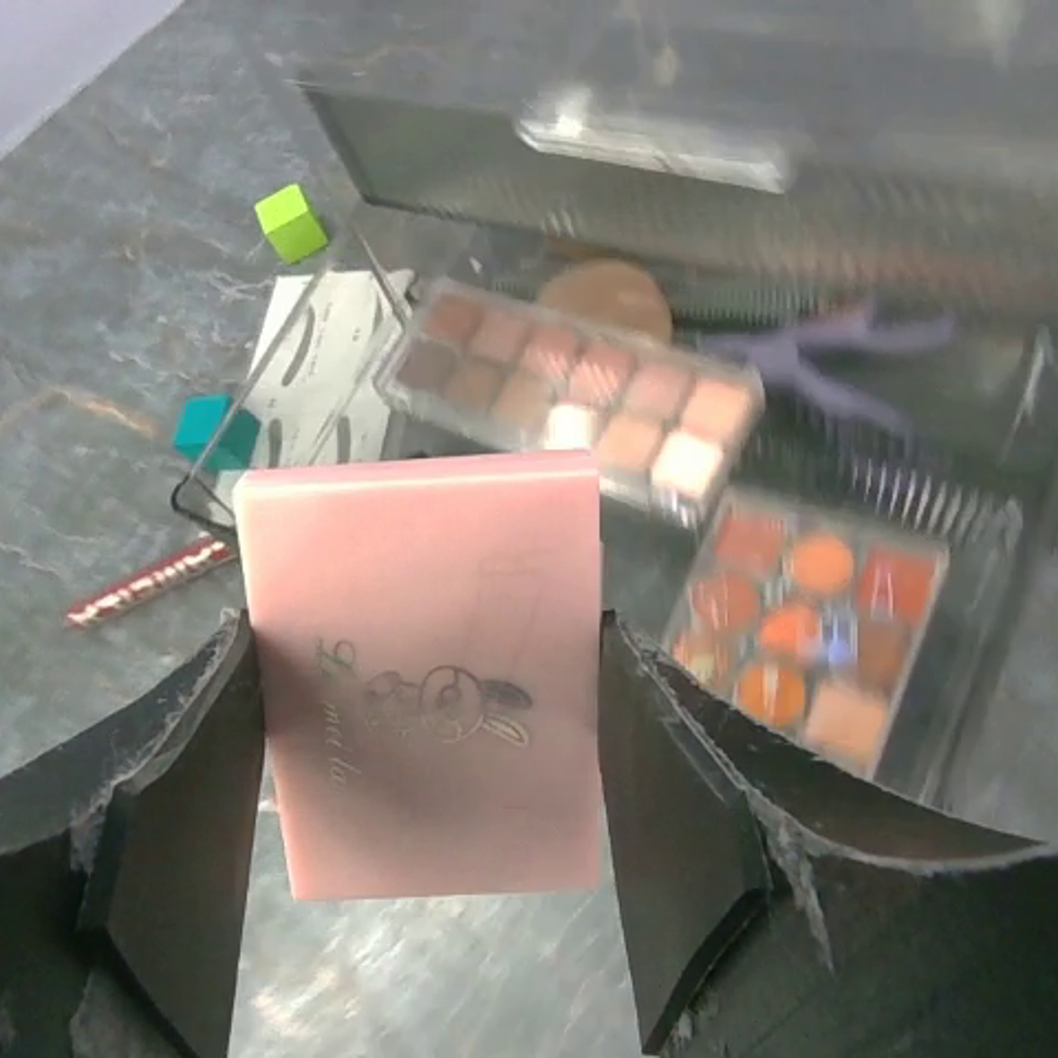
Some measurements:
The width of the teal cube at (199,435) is 3 cm.
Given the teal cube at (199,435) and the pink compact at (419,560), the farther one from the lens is the teal cube.
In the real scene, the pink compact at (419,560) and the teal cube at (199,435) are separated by 31 cm, point to point.
